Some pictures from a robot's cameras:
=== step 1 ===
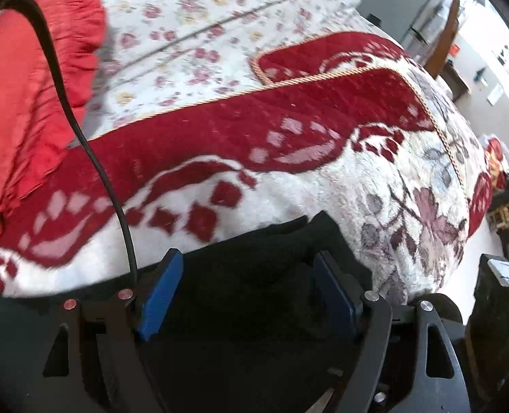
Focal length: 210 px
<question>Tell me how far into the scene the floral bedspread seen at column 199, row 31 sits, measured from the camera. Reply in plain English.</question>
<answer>About 24.6 centimetres.</answer>
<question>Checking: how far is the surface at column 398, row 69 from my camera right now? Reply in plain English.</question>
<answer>That's 26.7 centimetres.</answer>
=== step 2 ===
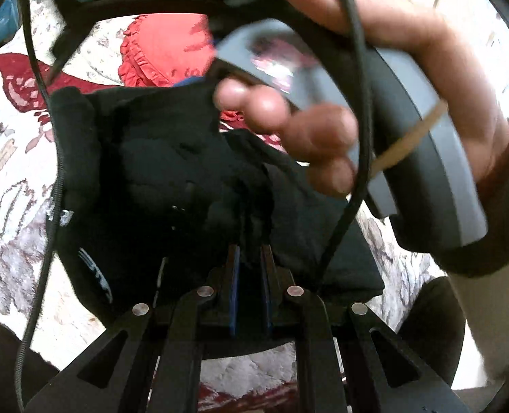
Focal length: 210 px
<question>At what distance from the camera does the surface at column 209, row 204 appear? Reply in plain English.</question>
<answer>Roughly 17.1 centimetres from the viewpoint.</answer>
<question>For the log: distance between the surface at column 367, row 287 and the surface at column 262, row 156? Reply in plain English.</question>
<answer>Roughly 17.9 centimetres in a straight line.</answer>
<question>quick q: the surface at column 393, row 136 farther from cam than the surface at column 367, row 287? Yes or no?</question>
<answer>No</answer>
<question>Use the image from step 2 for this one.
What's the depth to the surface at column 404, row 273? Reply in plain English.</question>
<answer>26.1 centimetres or so.</answer>
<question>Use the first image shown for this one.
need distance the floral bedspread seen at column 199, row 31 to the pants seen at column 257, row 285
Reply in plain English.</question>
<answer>roughly 37.0 centimetres</answer>
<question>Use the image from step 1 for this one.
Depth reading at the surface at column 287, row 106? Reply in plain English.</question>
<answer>Roughly 24.4 centimetres from the viewpoint.</answer>
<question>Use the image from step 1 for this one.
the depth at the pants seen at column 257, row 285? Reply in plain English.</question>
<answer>Roughly 12.9 centimetres.</answer>
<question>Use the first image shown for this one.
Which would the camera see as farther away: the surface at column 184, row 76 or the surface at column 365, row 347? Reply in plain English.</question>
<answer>The surface at column 184, row 76 is deeper.</answer>
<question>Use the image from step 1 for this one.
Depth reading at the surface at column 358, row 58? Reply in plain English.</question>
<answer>Its depth is about 29.3 centimetres.</answer>
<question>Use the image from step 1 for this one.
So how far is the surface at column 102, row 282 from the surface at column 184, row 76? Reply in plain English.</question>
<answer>approx 32.2 centimetres</answer>
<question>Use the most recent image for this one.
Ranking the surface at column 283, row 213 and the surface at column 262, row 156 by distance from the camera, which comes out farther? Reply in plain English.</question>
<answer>It would be the surface at column 262, row 156.</answer>
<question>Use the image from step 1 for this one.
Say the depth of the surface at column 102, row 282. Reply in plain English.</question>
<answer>Close to 11.5 centimetres.</answer>
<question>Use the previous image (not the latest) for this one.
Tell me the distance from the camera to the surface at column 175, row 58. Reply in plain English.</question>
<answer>The surface at column 175, row 58 sits about 25.9 centimetres away.</answer>
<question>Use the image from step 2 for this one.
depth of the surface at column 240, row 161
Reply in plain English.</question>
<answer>Depth: 21.0 centimetres.</answer>
